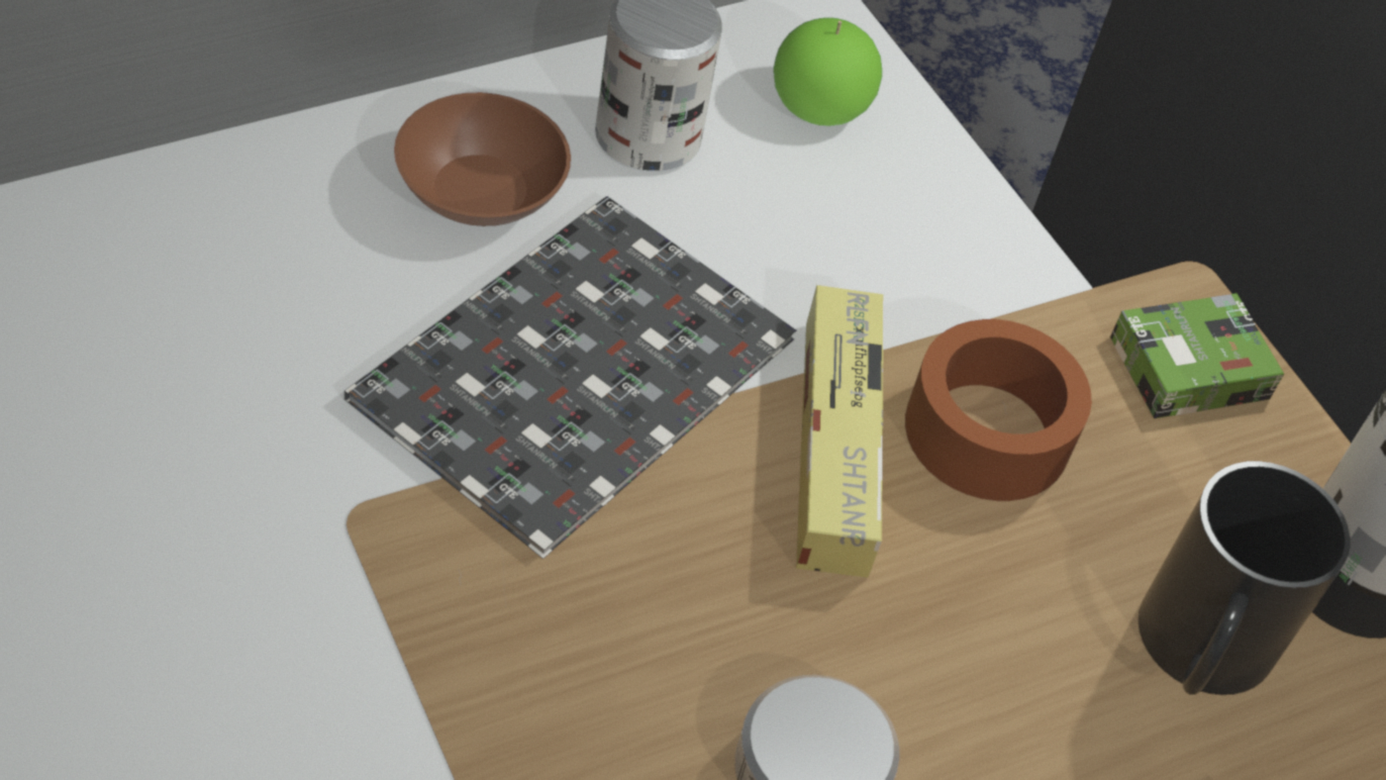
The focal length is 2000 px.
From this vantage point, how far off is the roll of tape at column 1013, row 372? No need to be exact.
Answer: 1.3 metres
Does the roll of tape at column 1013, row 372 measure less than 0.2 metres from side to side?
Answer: Yes
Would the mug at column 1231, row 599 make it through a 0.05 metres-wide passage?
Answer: No
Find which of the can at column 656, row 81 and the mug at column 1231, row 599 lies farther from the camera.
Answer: The can
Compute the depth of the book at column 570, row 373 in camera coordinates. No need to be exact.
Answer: 1.2 metres
